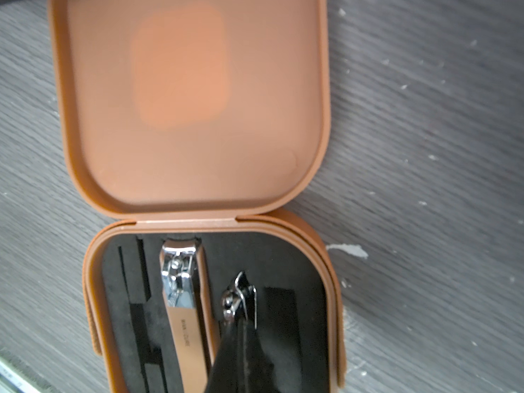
To bring the jaws onto the open tan case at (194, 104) vertically in the wrist view, the gripper should travel 7.6 cm up.
To bring the jaws onto the larger clipper at (183, 306) vertically in the wrist view, the gripper should travel 0.9 cm up.
To bring the jaws onto the small clipper at (239, 295) vertically in the wrist view, the gripper should travel 1.7 cm up.
The open tan case lies ahead of the gripper tips, along the gripper axis, by 3.3 cm.
In this image, the larger clipper at (183, 306) sits on the gripper's left.
